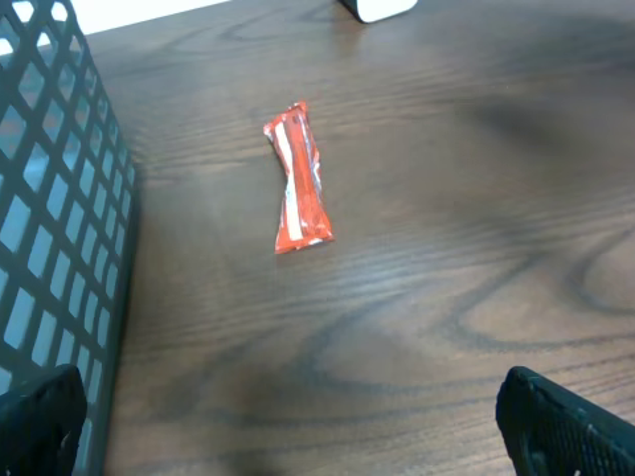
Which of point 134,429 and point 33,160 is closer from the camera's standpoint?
point 33,160

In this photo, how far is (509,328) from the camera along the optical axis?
0.314 meters

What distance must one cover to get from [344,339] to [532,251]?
165mm

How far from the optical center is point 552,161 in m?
0.400

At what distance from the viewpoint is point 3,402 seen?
0.069 metres

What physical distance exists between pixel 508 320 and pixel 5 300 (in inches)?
12.08

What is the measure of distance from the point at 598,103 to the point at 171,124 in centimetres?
43.8

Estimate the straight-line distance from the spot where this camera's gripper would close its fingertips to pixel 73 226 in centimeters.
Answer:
20.2

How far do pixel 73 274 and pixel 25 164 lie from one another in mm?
68

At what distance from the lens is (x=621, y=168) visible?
15.42 inches

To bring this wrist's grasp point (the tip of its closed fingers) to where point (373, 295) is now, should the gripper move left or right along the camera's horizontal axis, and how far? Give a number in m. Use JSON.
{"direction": "right", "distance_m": 0.050}

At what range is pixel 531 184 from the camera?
386 mm

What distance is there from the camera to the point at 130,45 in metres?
0.562

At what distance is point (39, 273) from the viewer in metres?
0.201

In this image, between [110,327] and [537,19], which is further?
[537,19]

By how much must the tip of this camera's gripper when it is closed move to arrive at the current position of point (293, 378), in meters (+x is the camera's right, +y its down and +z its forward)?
(-0.010, 0.064, 0.203)

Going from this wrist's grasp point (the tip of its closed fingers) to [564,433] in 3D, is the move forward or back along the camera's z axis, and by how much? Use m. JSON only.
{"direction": "back", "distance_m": 0.018}

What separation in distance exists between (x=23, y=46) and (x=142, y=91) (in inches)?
12.45

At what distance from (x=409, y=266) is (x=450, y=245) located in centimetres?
3.9

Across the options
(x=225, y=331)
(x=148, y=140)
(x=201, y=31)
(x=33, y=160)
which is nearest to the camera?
(x=33, y=160)

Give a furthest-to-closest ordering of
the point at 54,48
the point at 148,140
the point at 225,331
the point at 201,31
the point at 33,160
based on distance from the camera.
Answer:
the point at 201,31
the point at 148,140
the point at 225,331
the point at 54,48
the point at 33,160

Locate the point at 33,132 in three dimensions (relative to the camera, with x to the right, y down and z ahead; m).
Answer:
(-0.143, -0.053, 0.205)

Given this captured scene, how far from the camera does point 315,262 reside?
351mm

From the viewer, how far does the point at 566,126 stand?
16.75 inches

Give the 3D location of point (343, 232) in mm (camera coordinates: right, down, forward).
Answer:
(21, -5, 367)

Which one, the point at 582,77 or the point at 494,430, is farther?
the point at 582,77

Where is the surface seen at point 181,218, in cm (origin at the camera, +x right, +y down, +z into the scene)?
(-12.4, -1.7, 38.4)
